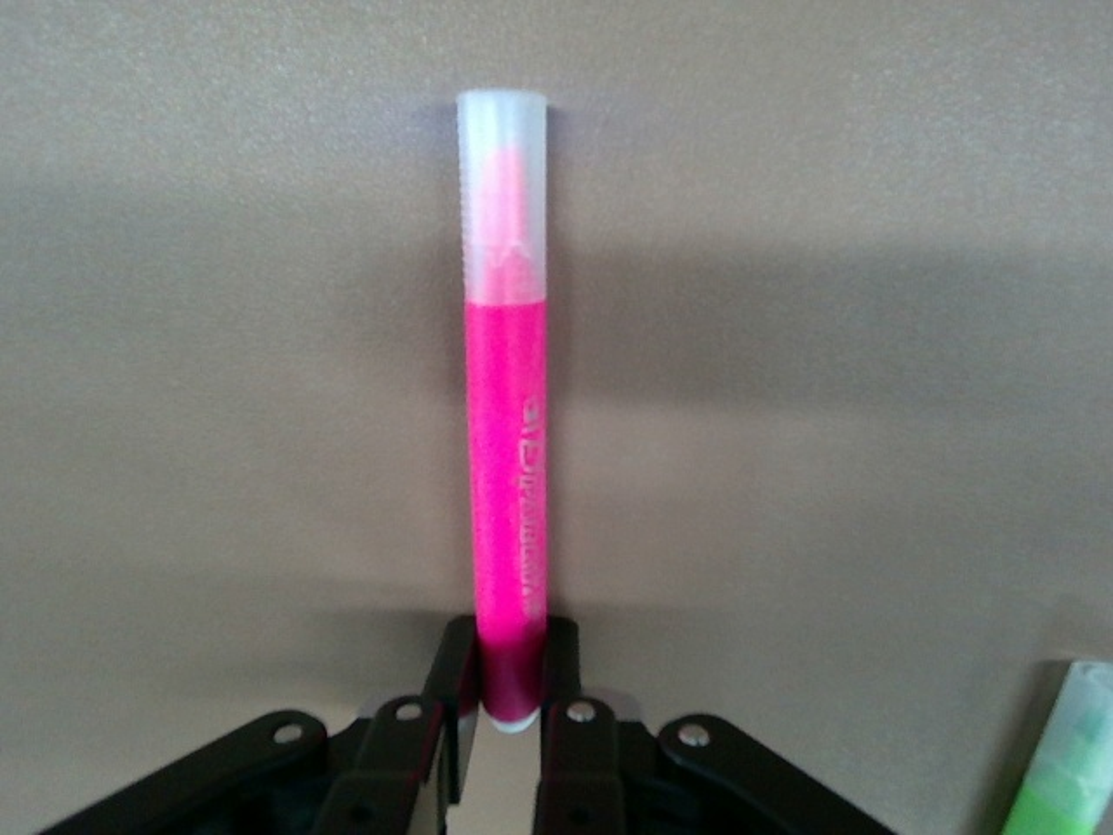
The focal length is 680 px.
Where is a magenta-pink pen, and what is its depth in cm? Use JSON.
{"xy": [499, 120], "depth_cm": 11.2}
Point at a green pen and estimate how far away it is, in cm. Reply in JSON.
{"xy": [1065, 792], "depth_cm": 15.9}
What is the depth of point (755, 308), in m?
0.133
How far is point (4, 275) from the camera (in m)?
0.132
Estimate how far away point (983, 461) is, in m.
0.143
